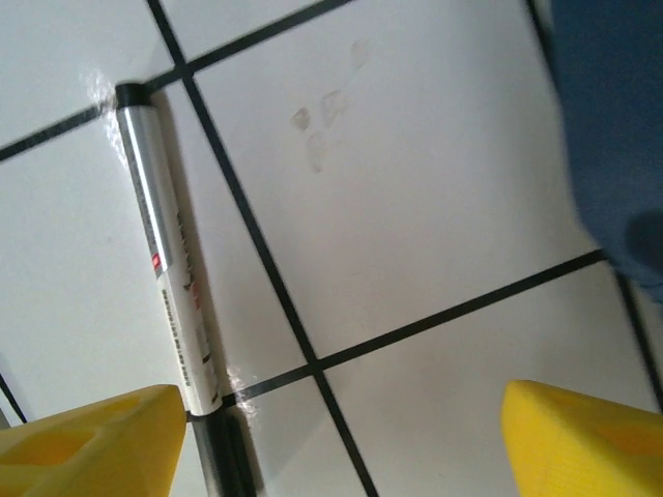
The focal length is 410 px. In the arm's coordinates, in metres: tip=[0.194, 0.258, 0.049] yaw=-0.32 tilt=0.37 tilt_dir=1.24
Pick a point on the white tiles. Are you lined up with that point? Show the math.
White tiles: pixel (413, 186)
Spot straight below the gripper: (338, 349)
Error right in the picture ~ 0.023 m
Error up in the picture ~ 0.051 m
Picture right, in the arm's axes = (cos(yaw), sin(yaw)) = (cos(-0.32), sin(-0.32)) = (0.949, -0.315)
Picture up, in the arm's axes = (-sin(yaw), cos(yaw)) = (0.315, 0.949)
Move = error right * picture right + error up * picture up = 0.023 * (0.949, -0.315) + 0.051 * (0.315, 0.949) = (0.038, 0.041) m
Target = tip + move = (0.194, 0.258) + (0.038, 0.041) = (0.232, 0.299) m
Length of the move = sqrt(0.038**2 + 0.041**2) = 0.056 m
Lined up (within 0.02 m)? 0.056 >= 0.02, so no
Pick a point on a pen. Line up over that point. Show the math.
Pen: pixel (165, 249)
Spot straight below the gripper: (338, 349)
Error right in the picture ~ -0.050 m
Error up in the picture ~ 0.034 m
Picture right, in the arm's axes = (cos(yaw), sin(yaw)) = (cos(-0.32), sin(-0.32)) = (0.949, -0.315)
Picture up, in the arm's axes = (-sin(yaw), cos(yaw)) = (0.315, 0.949)
Move = error right * picture right + error up * picture up = -0.050 * (0.949, -0.315) + 0.034 * (0.315, 0.949) = (-0.037, 0.048) m
Target = tip + move = (0.194, 0.258) + (-0.037, 0.048) = (0.157, 0.306) m
Length of the move = sqrt((-0.037)**2 + 0.048**2) = 0.061 m
Lined up to begin with (within 0.02 m)? 0.061 >= 0.02, so no
